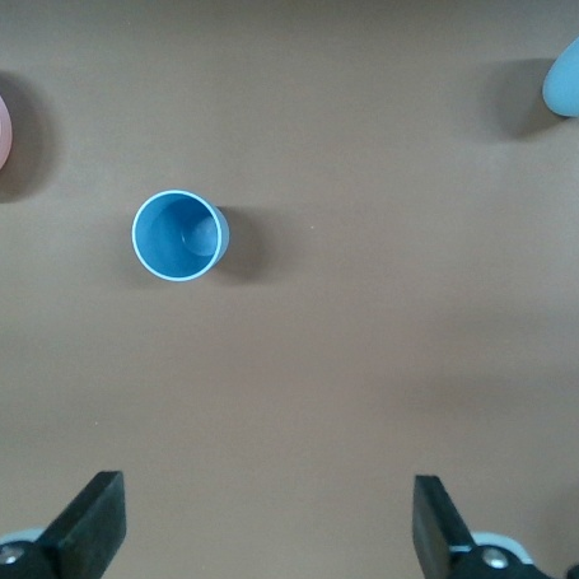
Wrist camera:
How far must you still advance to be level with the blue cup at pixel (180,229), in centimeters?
37.3 centimeters
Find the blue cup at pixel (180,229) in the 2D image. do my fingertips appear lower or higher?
Lower
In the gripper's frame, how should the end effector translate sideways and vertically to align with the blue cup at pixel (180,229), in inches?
Left: 4.7 inches, up: 3.9 inches
